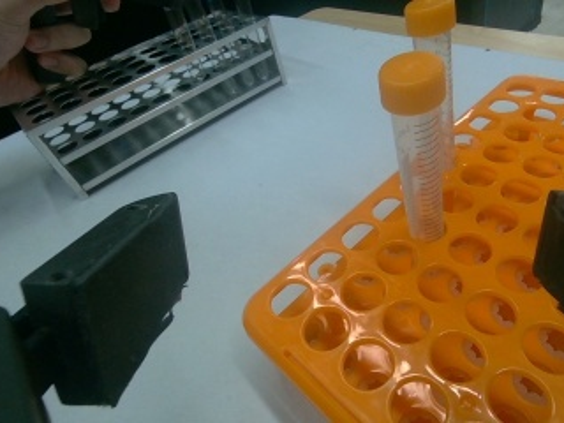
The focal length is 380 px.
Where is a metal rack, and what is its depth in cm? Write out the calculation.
Position in the image: (103, 118)
Endpoints: (45, 154), (270, 26)
Size in pixels = √((270 − 45)² + (154 − 26)²) = 259 px
True size ≈ 24.2 cm
Distance from the camera = focal length × true size / size in pixels = 380 × 24.2 / 259 = 35.5 cm
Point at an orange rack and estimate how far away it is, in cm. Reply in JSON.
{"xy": [416, 332], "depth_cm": 14.9}
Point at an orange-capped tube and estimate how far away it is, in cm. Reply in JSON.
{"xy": [411, 74], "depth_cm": 11.7}
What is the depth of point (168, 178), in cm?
34.4
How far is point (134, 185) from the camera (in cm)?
34.6
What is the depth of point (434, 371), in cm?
13.3
